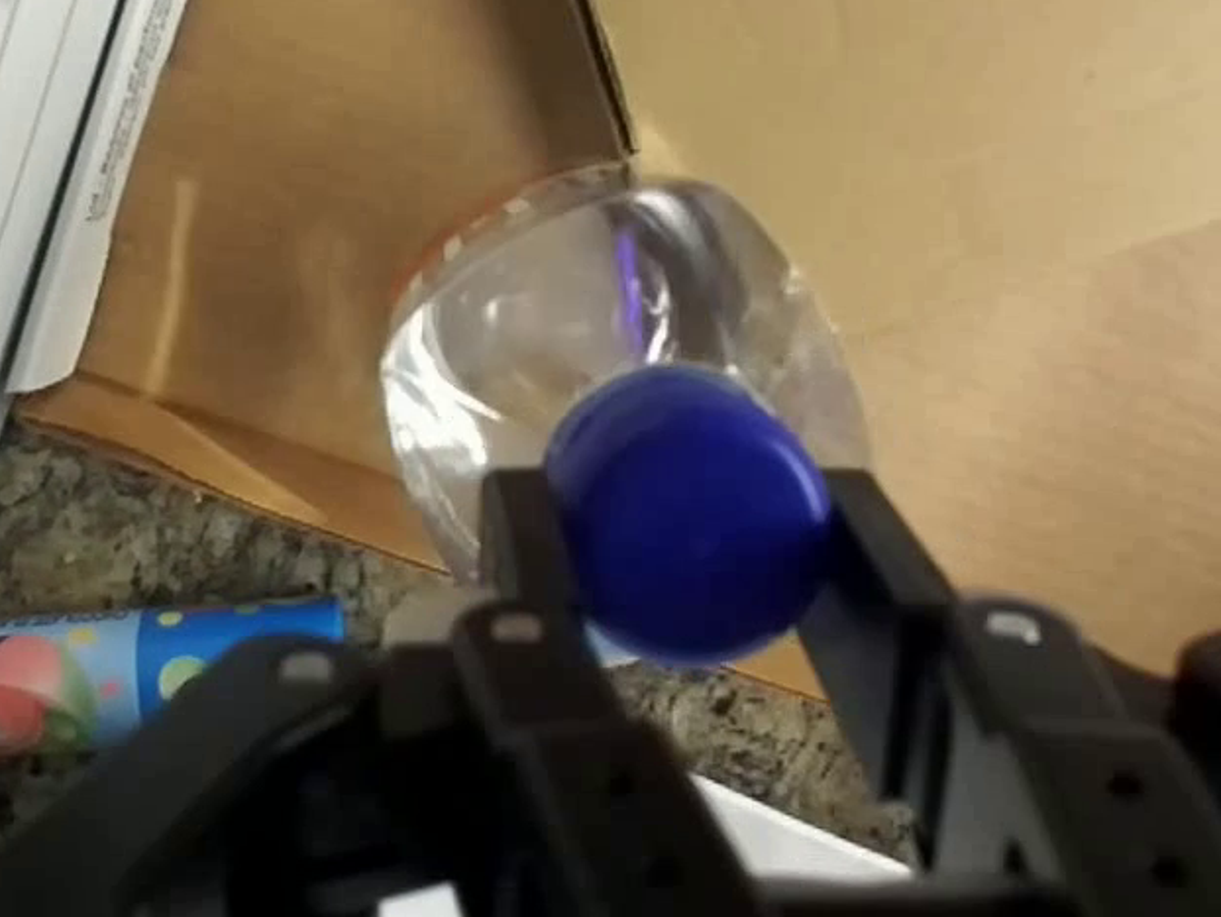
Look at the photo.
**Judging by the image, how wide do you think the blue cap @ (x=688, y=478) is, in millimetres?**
That'd be about 27mm.

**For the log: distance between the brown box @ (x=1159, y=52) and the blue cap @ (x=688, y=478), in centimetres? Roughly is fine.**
Roughly 24cm.

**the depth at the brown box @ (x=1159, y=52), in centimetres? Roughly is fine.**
I'd say 32cm.

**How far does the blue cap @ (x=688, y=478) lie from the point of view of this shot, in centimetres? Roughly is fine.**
Around 14cm.

